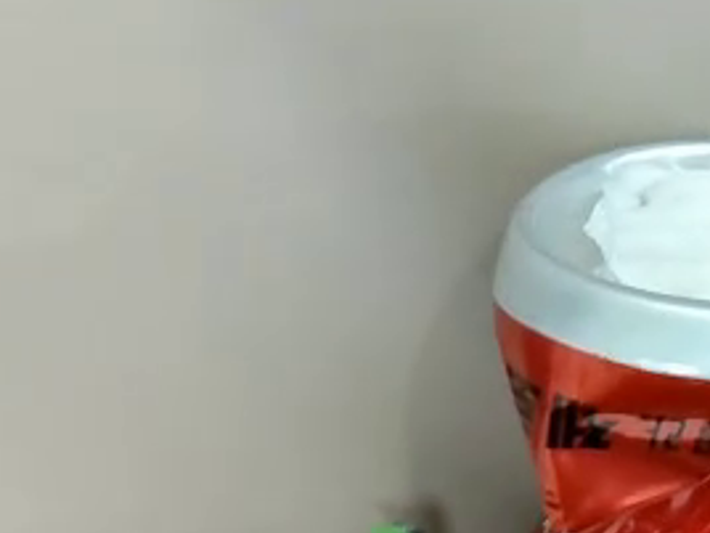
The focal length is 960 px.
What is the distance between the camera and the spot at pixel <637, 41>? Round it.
5 inches
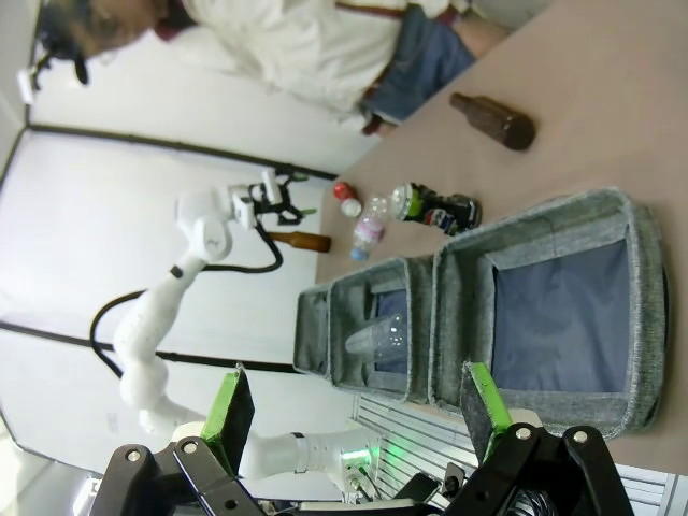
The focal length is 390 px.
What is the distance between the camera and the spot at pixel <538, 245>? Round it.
17 inches
